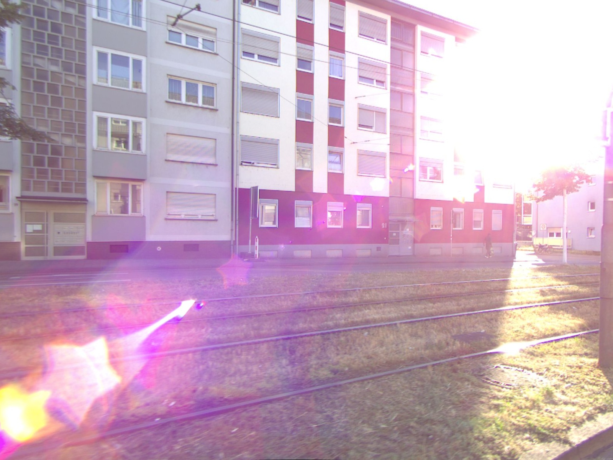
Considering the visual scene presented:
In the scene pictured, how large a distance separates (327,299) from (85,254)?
45.9 ft

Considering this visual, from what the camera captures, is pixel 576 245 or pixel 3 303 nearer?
pixel 3 303

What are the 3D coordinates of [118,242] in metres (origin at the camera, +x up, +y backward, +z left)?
(-0.58, -17.50, 8.79)

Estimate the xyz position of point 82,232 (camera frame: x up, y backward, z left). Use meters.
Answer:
(-0.11, -16.70, 10.00)

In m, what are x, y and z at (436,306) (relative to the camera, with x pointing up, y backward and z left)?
(-1.31, -6.70, -2.30)

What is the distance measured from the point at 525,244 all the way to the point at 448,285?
4171 cm

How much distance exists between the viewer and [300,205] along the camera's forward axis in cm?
2310

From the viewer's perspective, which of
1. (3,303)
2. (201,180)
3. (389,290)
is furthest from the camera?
(201,180)

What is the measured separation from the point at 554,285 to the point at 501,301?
11.5 feet

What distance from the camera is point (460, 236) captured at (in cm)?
2802

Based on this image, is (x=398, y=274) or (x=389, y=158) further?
(x=389, y=158)

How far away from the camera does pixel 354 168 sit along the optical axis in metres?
23.6

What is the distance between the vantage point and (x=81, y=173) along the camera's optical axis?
16688mm

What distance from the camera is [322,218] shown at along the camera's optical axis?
889 inches

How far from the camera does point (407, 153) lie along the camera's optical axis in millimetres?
26273

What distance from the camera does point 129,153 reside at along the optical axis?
17212 millimetres

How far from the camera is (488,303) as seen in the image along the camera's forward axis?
7229 millimetres

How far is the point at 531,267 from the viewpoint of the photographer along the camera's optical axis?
48.8 ft

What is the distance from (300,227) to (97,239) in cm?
1038

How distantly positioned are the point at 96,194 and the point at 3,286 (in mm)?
10679

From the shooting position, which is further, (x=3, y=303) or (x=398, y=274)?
(x=398, y=274)

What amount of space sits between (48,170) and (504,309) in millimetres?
17761

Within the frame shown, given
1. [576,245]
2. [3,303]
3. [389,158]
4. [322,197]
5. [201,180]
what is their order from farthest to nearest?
1. [576,245]
2. [389,158]
3. [322,197]
4. [201,180]
5. [3,303]
